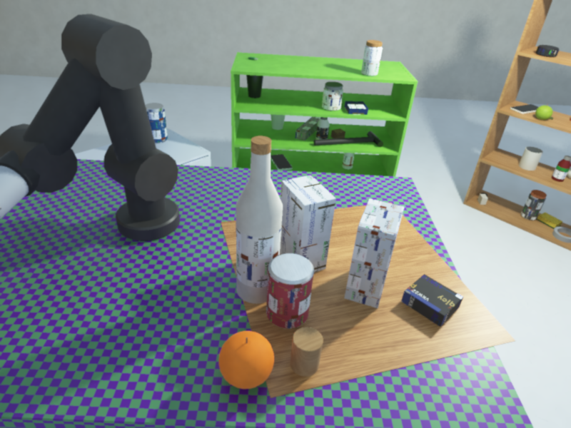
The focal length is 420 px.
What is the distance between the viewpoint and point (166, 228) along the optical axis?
0.896 metres

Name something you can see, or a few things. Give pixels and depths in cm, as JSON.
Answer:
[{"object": "box", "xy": [372, 252], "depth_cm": 70.8}, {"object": "cylinder", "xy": [306, 351], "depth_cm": 61.0}, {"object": "bottle", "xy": [257, 225], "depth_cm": 66.5}]

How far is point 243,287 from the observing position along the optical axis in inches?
29.47

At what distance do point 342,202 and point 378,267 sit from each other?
1.202 feet

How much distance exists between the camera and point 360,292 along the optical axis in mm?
763

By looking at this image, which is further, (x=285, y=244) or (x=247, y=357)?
(x=285, y=244)

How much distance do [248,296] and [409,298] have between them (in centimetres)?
29.2

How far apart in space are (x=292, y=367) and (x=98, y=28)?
603 mm

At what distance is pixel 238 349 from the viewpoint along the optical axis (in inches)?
23.25

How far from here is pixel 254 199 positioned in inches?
25.68

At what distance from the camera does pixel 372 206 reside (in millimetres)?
744

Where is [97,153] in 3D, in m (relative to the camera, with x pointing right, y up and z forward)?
(-0.755, 0.245, 1.700)

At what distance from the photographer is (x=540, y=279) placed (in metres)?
1.855

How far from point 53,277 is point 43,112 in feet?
0.981

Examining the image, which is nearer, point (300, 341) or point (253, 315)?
point (300, 341)

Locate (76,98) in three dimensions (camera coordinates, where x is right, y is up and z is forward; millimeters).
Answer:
(-354, 195, 716)

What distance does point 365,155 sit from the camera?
2081 mm

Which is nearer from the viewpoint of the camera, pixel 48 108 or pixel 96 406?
pixel 96 406
